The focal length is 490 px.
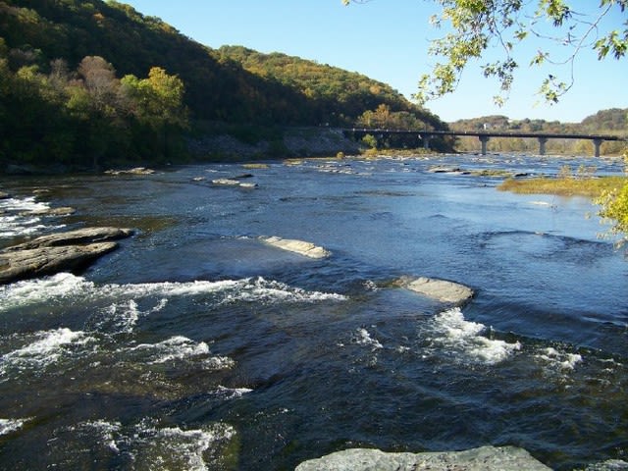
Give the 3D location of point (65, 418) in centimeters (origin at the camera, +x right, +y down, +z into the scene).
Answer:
(-445, 328, 877)

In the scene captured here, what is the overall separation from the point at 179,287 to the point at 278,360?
676 centimetres

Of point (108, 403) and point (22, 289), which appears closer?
point (108, 403)

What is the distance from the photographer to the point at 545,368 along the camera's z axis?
11.0m

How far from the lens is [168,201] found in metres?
38.8

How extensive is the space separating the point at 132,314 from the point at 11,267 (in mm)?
6754

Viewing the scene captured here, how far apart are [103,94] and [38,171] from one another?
19601mm

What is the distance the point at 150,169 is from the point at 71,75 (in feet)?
77.8

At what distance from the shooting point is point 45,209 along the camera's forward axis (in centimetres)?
3136

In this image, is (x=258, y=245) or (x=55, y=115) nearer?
(x=258, y=245)

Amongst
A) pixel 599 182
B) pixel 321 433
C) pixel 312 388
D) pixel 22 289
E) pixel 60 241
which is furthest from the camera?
pixel 599 182

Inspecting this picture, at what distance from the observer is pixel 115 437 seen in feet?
26.9

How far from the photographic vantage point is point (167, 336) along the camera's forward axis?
1259cm

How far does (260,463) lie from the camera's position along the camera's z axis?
7.62 meters

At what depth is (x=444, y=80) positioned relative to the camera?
34.0 ft

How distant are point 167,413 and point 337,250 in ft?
49.2

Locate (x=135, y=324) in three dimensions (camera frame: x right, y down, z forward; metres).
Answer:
(-4.86, 2.42, 13.37)

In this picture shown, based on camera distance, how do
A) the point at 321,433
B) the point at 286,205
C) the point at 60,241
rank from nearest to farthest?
1. the point at 321,433
2. the point at 60,241
3. the point at 286,205

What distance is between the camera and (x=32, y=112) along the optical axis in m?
58.5

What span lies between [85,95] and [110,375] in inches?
2533

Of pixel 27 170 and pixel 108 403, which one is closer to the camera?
pixel 108 403

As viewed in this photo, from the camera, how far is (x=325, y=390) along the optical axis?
1004 cm

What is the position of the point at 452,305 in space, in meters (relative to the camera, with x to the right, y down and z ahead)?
(4.35, 2.20, 15.34)
